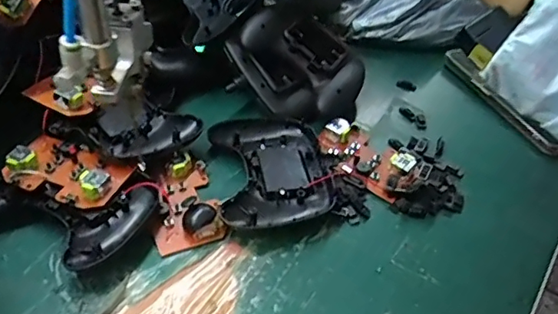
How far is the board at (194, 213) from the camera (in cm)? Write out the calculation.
Edge pixels: (187, 152), (187, 250)
Physical size ≈ 7.4 cm
Apparent size = 250 - 152 = 98 px
Focal length ≈ 550 px
Distance = focal length * physical size / apparent size = 550 * 7.4 / 98 = 41.5 cm
